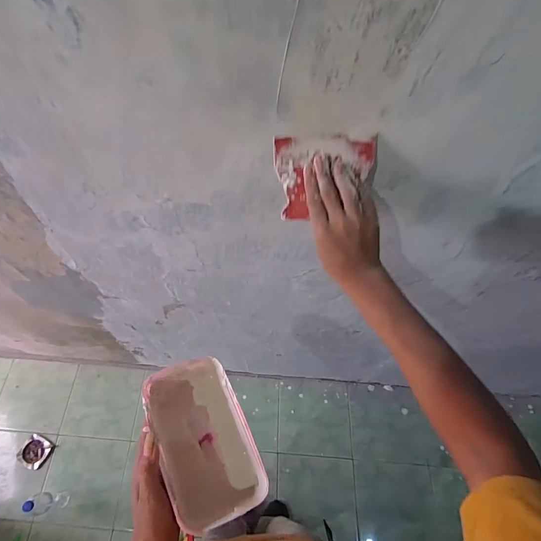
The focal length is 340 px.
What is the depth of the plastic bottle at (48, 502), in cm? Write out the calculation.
Opposite edges: (21, 510), (68, 494)
True span ≈ 17.0 cm
Span in pixels = √((68 - 21)² + (510 - 494)²) = 50 px
Distance from the camera = focal length × true span / span in pixels = 340 × 17.0 / 50 = 115.6 cm
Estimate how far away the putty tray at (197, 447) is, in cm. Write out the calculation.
Opposite edges: (177, 363), (230, 521)
True span ≈ 21.5 cm
Span in pixels = √((230 - 177)² + (521 - 363)²) = 167 px
Distance from the camera = focal length × true span / span in pixels = 340 × 21.5 / 167 = 43.8 cm
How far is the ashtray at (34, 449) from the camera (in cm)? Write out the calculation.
Opposite edges: (48, 438), (23, 466)
True span ≈ 14.5 cm
Span in pixels = √((48 - 23)² + (466 - 438)²) = 38 px
Distance from the camera = focal length × true span / span in pixels = 340 × 14.5 / 38 = 129.7 cm
